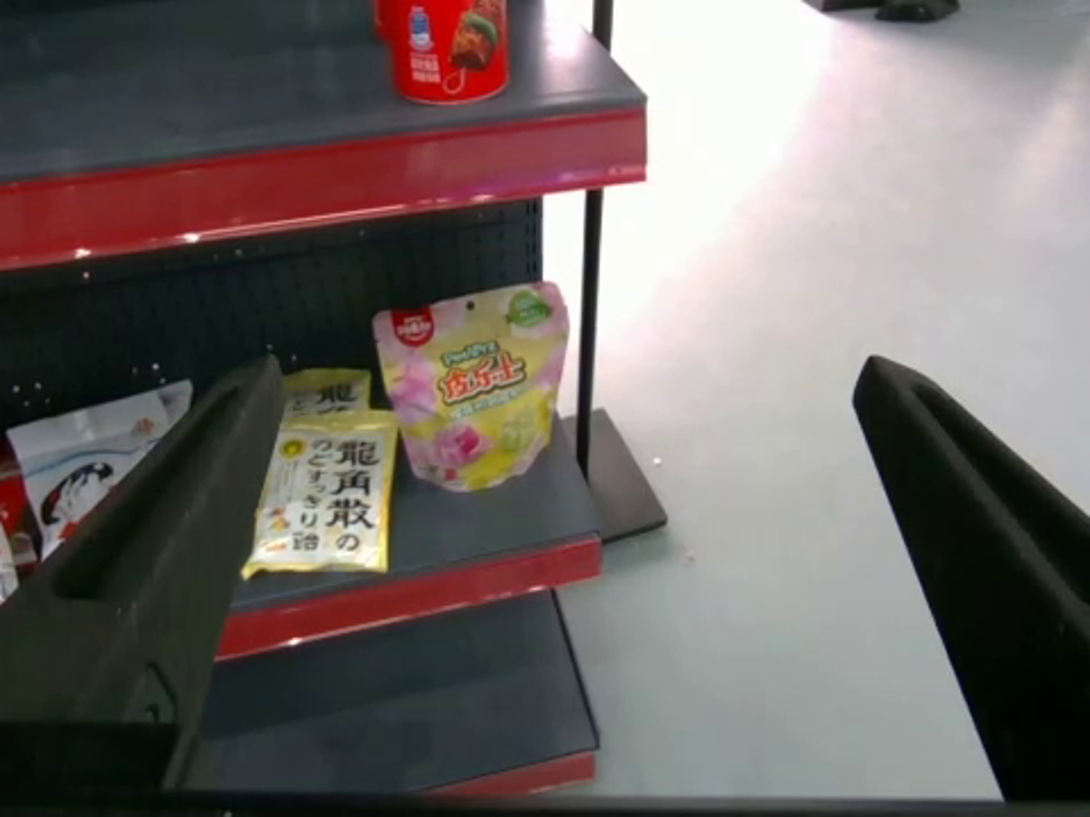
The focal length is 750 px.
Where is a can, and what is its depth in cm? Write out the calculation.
Position in the image: (448, 32)
Edges: (391, 52), (507, 52)
Apparent size = 507 − 391 = 116 px
Real size ≈ 6.2 cm
Distance from the camera = focal length × real size / apparent size = 750 × 6.2 / 116 = 40.1 cm
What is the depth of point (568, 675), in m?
1.063
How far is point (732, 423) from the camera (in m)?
1.597
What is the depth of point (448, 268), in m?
0.842
